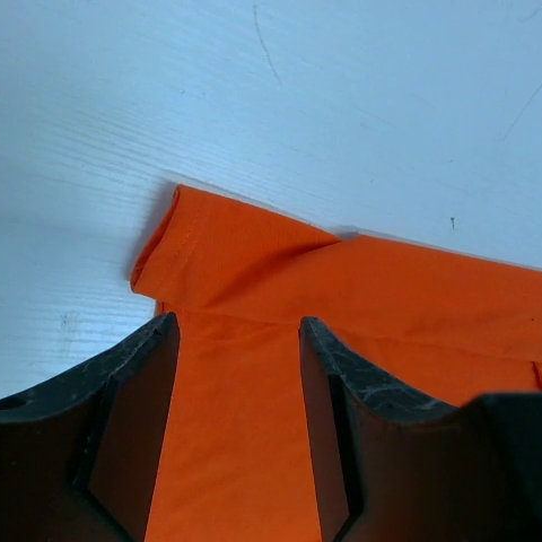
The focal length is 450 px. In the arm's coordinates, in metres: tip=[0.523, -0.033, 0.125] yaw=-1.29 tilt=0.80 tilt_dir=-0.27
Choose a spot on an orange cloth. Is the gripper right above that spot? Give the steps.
Orange cloth: pixel (462, 326)
Where the gripper would land: (159, 272)
Offset right in the picture: about 0.245 m
Offset up in the picture: about -0.071 m
Picture right, in the arm's axes = (cos(yaw), sin(yaw)) = (cos(-1.29), sin(-1.29)) = (0.277, -0.961)
Picture up, in the arm's axes = (-sin(yaw), cos(yaw)) = (0.961, 0.277)
Move = offset right * picture right + offset up * picture up = 0.245 * (0.277, -0.961) + (-0.071) * (0.961, 0.277) = (0.000, -0.255) m
Target = tip + move = (0.523, -0.033) + (0.000, -0.255) = (0.523, -0.288) m
Length of the move = sqrt(0.000^2 + (-0.255)^2) = 0.255 m
Lined up (within 0.02 m)? 0.255 >= 0.02, so no
